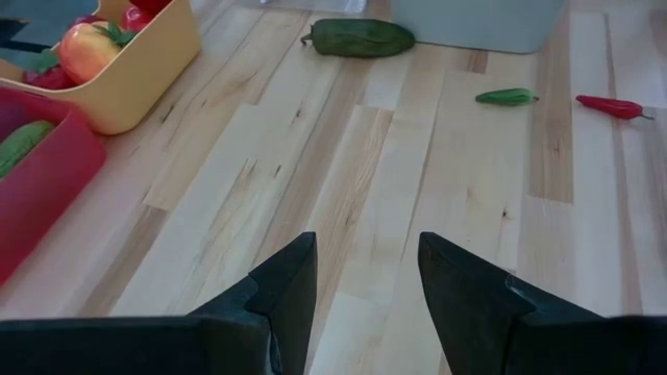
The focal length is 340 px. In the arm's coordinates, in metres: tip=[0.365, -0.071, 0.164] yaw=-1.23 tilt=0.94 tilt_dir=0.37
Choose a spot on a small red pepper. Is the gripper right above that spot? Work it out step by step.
Small red pepper: pixel (623, 109)
Spot straight below the gripper: (362, 342)
Gap right in the image ≈ 0.265 m
Gap up in the image ≈ 0.202 m
Image right, in the arm's axes = (cos(yaw), sin(yaw)) = (cos(-1.23), sin(-1.23)) = (0.334, -0.942)
Image up, in the arm's axes = (-sin(yaw), cos(yaw)) = (0.942, 0.334)
Move = gap right · image right + gap up · image up = 0.265 · (0.334, -0.942) + 0.202 · (0.942, 0.334) = (0.279, -0.182) m
Goal = tip + move = (0.365, -0.071) + (0.279, -0.182) = (0.644, -0.253) m
Length of the move = √(0.279² + (-0.182)²) = 0.333 m
Lined up (within 0.02 m)? 0.333 ≥ 0.02, so no
